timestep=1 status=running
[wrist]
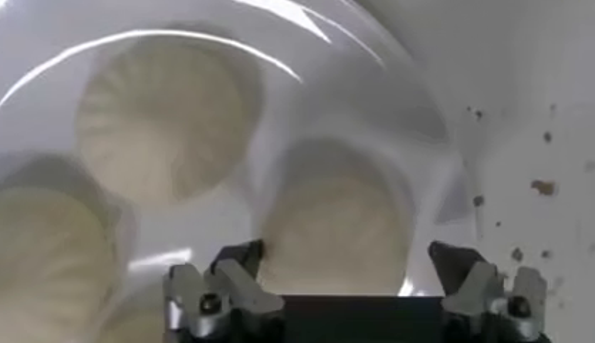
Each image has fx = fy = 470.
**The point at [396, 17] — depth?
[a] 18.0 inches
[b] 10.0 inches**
b

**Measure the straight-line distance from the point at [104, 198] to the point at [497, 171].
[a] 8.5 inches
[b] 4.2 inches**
a

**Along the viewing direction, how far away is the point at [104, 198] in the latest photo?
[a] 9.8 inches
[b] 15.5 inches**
a

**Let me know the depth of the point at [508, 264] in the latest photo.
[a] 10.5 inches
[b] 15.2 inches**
a

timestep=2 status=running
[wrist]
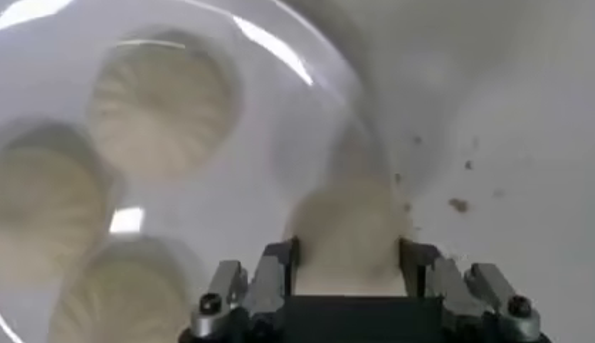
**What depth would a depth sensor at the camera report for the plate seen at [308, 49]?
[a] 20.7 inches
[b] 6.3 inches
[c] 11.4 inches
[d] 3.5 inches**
c

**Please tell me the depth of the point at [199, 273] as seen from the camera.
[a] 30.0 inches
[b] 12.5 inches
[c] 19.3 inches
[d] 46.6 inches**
b

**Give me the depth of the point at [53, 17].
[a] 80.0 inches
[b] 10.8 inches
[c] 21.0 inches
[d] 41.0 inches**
b

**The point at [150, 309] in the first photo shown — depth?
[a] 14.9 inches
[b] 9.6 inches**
b

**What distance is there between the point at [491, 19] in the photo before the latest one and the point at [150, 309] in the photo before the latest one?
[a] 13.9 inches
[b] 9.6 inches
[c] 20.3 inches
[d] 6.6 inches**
b

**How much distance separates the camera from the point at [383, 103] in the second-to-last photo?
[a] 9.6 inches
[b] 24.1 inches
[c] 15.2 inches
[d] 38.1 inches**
a

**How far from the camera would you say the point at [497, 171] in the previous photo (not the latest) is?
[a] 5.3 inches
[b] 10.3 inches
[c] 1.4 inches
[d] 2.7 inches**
b

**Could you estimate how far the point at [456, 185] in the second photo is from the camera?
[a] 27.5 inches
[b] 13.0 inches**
b

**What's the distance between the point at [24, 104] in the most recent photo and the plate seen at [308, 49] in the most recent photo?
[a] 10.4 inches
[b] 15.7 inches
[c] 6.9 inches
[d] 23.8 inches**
c

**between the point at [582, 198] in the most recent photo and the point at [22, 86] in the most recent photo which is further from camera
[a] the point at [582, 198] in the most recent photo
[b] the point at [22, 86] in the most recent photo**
a

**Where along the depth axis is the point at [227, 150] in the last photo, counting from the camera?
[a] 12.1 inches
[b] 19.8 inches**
a

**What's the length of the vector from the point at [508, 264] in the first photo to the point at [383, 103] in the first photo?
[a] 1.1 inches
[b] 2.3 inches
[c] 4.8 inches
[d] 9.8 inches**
c

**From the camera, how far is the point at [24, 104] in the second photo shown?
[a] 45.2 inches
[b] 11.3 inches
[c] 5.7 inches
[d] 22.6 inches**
b

